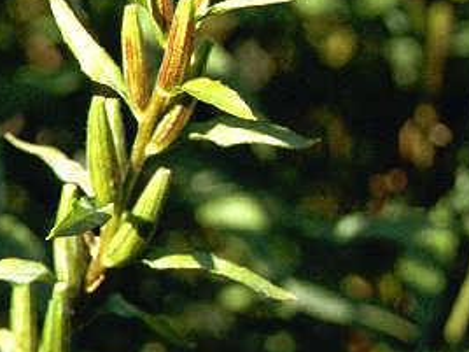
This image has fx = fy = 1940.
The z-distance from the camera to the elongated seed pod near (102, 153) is 20.8 inches.
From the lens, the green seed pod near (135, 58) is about 20.7 inches away.
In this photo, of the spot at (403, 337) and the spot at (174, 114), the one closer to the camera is the spot at (174, 114).
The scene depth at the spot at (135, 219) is 20.9 inches.
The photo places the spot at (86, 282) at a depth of 21.7 inches.
